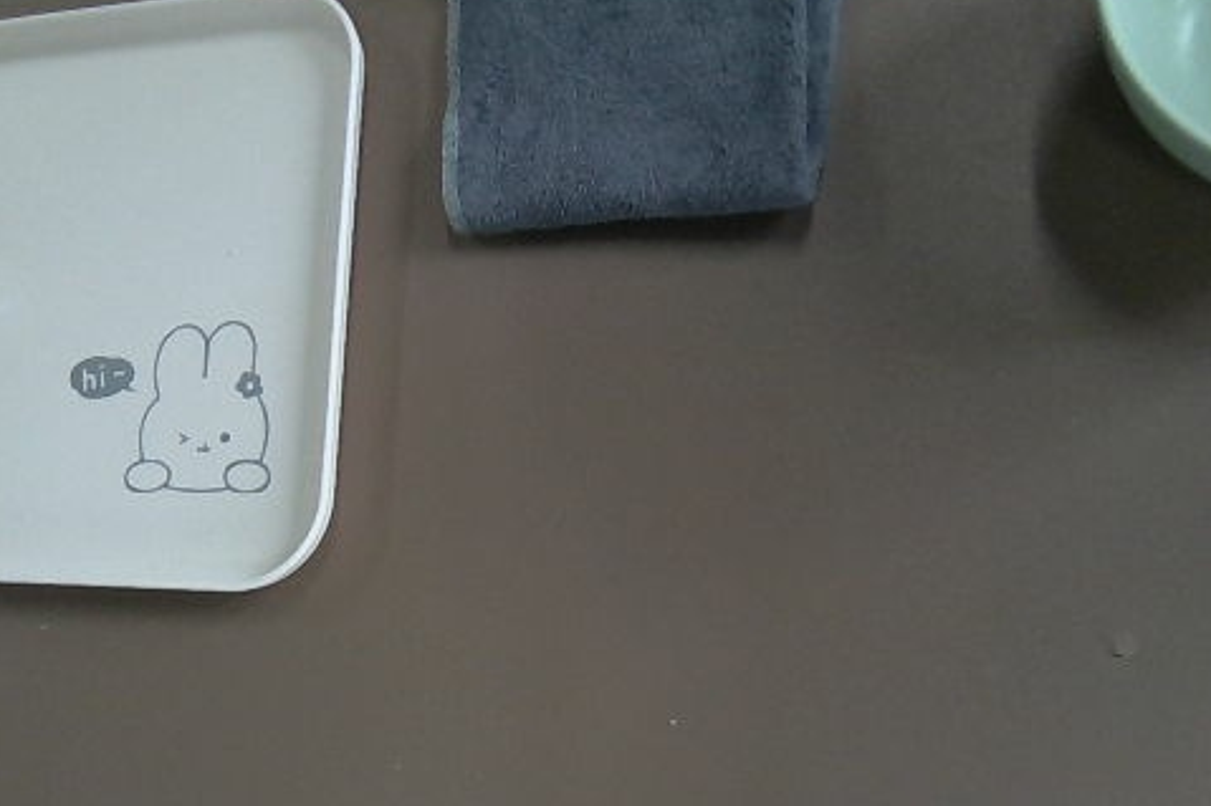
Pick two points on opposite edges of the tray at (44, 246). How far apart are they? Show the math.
True size ≈ 22.4 cm
Opposite edges: (50, 16), (50, 582)
Size in pixels = 582 − 16 = 566 px
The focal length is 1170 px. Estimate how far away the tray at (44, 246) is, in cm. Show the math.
Depth = focal length × true size ÷ size in pixels = 1170 × 22.4 ÷ 566 = 46.3 cm
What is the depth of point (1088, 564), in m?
0.335
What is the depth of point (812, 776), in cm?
35.1
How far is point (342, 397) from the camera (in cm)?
41.1
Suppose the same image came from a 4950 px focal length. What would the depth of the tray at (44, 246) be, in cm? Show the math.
Depth = focal length × true size ÷ size in pixels = 4950 × 22.4 ÷ 566 = 195.9 cm
